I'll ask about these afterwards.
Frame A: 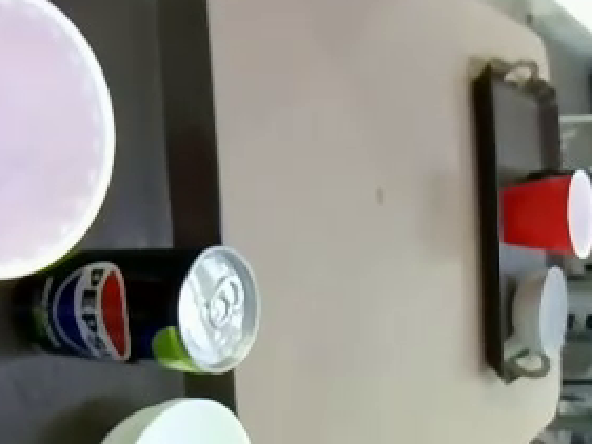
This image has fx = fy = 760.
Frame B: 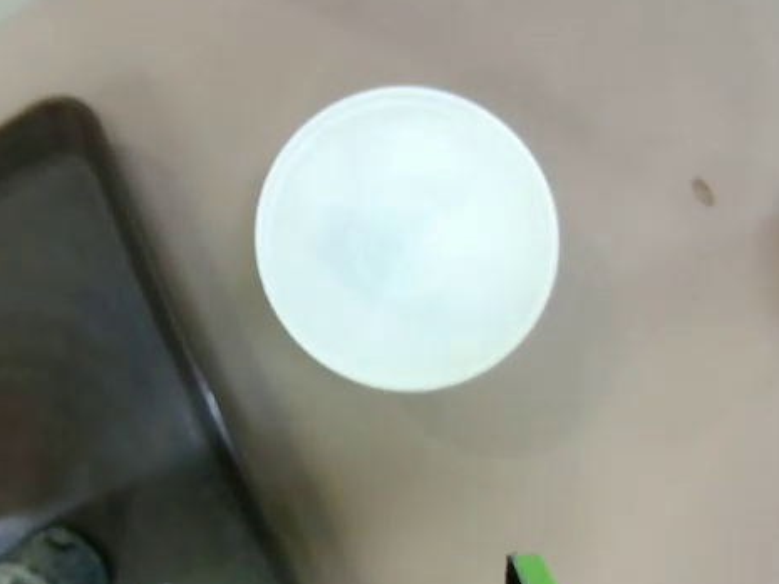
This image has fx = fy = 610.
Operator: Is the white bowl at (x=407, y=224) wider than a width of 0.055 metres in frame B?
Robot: yep
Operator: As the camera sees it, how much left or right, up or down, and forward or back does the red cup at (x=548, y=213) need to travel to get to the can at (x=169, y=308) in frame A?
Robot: left by 0.364 metres / down by 0.126 metres / back by 0.555 metres
